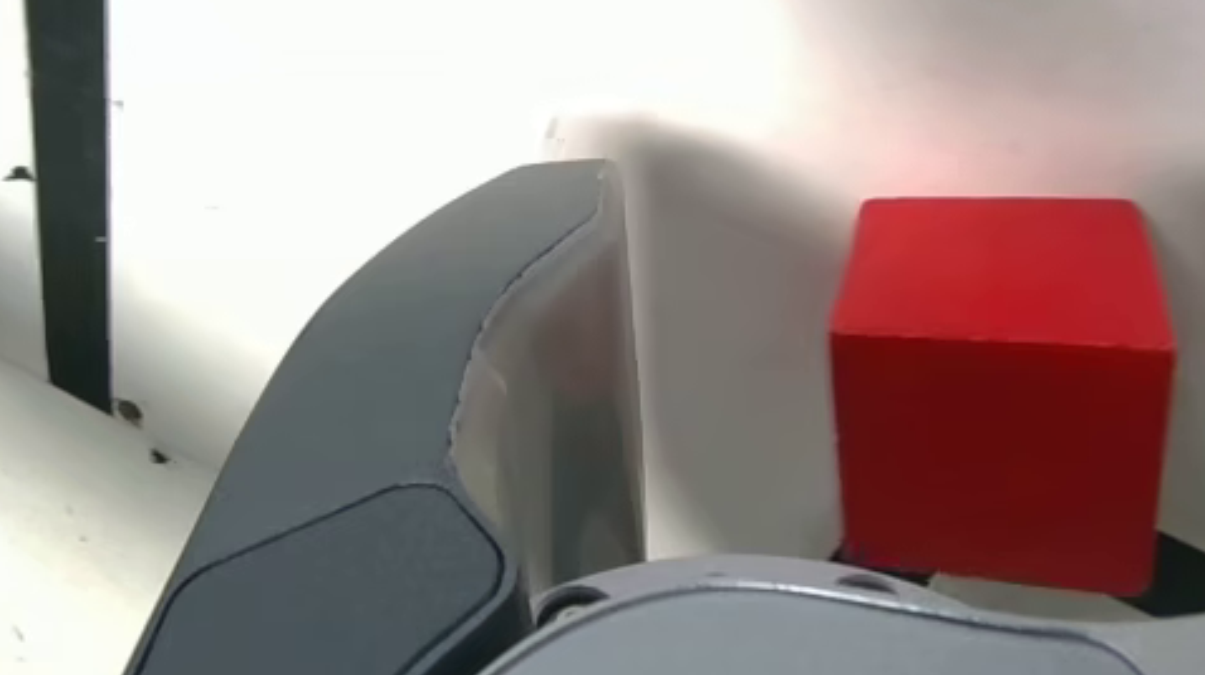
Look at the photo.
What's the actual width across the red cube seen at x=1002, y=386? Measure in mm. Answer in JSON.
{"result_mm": 37}
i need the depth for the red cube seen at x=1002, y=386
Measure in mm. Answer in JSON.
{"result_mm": 116}
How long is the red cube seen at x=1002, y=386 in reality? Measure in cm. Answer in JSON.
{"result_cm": 5}
